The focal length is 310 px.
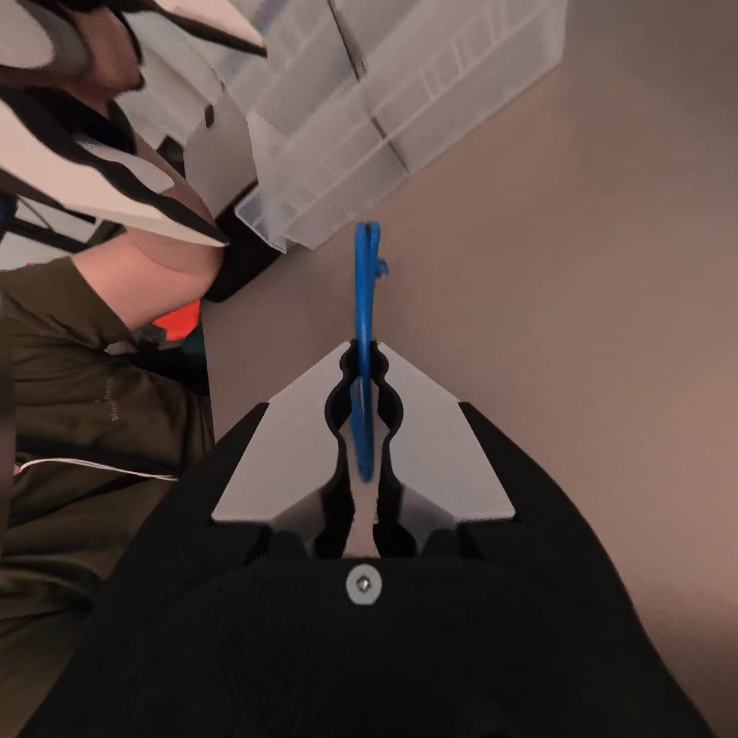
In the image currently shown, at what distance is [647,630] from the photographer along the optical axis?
6.80 inches

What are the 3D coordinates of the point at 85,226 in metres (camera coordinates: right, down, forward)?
(-1.483, -0.744, 1.618)

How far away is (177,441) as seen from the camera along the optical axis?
44.3 cm

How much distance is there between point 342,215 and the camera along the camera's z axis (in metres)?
0.322

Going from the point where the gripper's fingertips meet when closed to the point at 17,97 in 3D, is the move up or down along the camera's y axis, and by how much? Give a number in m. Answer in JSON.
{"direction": "up", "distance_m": 0.089}

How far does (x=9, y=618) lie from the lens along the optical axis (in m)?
0.263

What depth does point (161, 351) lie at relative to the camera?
0.661 m

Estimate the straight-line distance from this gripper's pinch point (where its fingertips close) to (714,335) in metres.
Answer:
0.198

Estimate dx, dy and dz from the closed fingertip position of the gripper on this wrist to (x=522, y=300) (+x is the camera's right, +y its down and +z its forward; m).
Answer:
(0.116, -0.039, 0.077)

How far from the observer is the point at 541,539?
0.060 metres

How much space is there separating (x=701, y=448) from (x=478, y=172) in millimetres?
247

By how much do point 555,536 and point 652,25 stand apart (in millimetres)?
341

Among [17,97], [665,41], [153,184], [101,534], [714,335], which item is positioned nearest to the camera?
[17,97]

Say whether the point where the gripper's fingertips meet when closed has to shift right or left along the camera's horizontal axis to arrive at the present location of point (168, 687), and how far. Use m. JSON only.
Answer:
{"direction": "left", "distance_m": 0.024}

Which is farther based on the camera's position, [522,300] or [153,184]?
[522,300]

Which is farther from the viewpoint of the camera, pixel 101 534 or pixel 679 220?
pixel 101 534

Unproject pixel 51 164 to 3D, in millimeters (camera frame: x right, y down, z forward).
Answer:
(-123, -79, 120)

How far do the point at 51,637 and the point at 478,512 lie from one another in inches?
16.54

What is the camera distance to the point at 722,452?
0.547 feet

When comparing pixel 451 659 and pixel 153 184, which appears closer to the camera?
pixel 451 659

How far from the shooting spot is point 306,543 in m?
0.073

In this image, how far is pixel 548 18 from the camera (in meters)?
0.206

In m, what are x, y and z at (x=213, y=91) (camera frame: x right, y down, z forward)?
(-1.007, -1.800, 2.010)

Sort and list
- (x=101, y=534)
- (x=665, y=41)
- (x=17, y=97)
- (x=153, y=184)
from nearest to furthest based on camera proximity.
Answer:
1. (x=17, y=97)
2. (x=153, y=184)
3. (x=665, y=41)
4. (x=101, y=534)

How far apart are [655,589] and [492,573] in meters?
0.206

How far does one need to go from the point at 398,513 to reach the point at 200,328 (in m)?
0.697

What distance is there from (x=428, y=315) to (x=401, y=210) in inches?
4.48
